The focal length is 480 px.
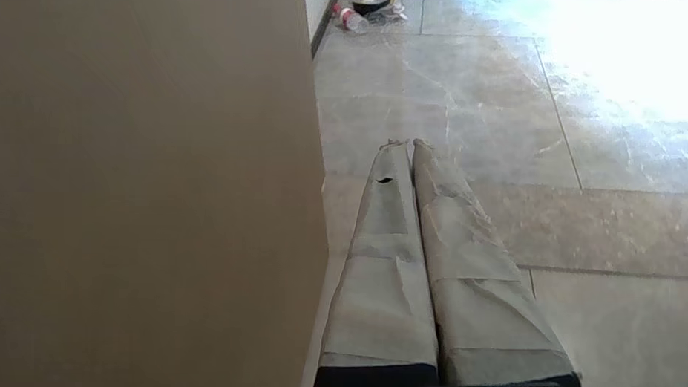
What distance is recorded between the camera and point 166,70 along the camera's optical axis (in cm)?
33.2

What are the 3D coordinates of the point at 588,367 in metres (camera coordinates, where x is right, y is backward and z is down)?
(0.406, -0.786, 0.288)

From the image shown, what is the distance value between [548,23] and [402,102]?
31.20 inches

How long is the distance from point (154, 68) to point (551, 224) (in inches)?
36.11

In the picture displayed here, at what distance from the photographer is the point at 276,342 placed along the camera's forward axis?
648 mm

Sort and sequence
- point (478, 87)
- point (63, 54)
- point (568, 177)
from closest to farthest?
point (63, 54)
point (568, 177)
point (478, 87)

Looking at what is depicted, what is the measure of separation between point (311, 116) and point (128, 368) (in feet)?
1.827

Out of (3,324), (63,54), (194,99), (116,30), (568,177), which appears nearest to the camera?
(3,324)

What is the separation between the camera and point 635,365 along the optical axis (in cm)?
78.0

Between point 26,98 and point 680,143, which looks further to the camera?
point 680,143

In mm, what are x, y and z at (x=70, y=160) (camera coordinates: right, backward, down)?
(-136, -246, -16)

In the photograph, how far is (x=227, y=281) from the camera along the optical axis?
18.29 inches

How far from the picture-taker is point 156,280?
33.6 cm

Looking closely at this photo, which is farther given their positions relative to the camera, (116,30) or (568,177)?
(568,177)

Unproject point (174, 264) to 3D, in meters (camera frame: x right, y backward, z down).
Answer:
(-0.123, -0.359, 0.052)

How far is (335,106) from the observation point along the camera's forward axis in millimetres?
1414

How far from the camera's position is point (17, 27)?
20.8 centimetres

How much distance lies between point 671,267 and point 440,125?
0.641 metres

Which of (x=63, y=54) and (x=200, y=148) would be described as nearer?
(x=63, y=54)

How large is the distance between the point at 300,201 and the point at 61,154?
521 mm

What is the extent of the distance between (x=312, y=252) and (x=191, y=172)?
47.8 cm

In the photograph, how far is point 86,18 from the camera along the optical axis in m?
0.250

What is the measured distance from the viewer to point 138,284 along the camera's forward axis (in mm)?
313
